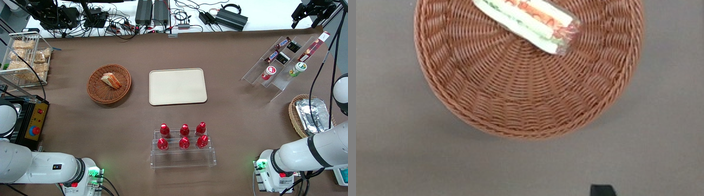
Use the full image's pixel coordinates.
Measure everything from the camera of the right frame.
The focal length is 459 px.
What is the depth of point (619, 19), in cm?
59.9
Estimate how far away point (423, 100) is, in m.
0.660
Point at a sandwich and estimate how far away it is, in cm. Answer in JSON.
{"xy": [524, 12], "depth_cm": 53.1}
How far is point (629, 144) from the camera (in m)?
0.666
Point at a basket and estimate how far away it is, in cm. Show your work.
Position in the image: (455, 63)
Opposite edges: (414, 25), (643, 25)
Size in pixels = 643 − 414 = 229 px
True size ≈ 29.2 cm
Depth = focal length × true size / size in pixels = 459 × 29.2 / 229 = 58.5 cm
